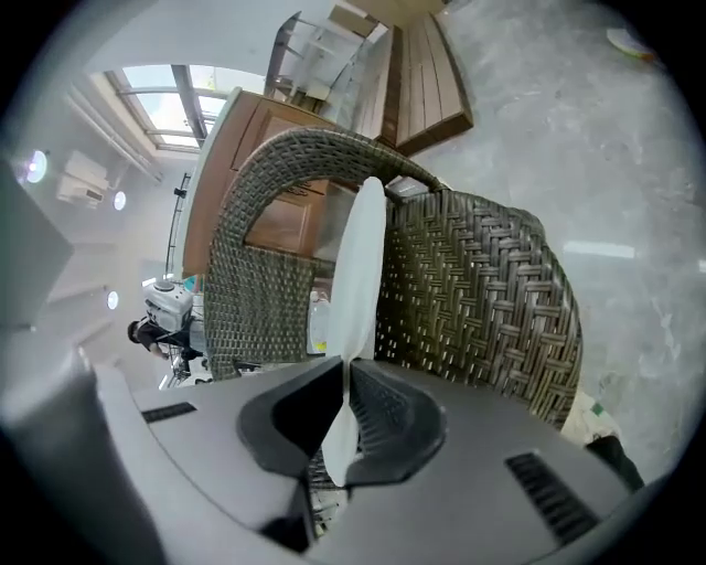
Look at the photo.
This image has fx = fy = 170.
<question>Compare the spot at pixel [416, 222] with the spot at pixel [441, 135]: which one is closer to the camera?</question>
<answer>It looks like the spot at pixel [416, 222] is nearer.</answer>
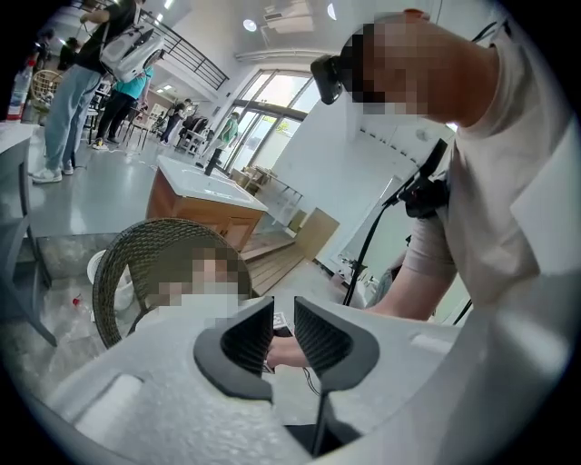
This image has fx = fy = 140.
<question>Compare the spot at pixel [165, 287] with the spot at pixel [241, 273]: which one is closer to the camera?</question>
<answer>It looks like the spot at pixel [165, 287] is nearer.</answer>
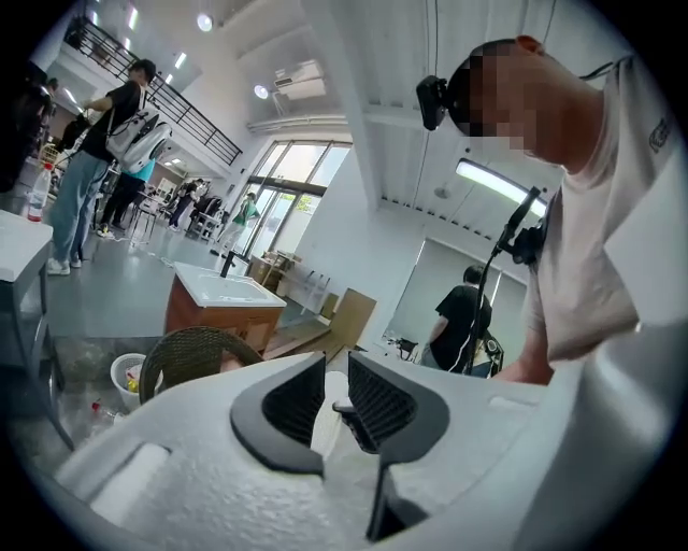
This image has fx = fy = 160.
<question>Compare the spot at pixel [321, 336] with the spot at pixel [278, 210]: which one is closer to the camera?</question>
<answer>It looks like the spot at pixel [321, 336] is nearer.</answer>
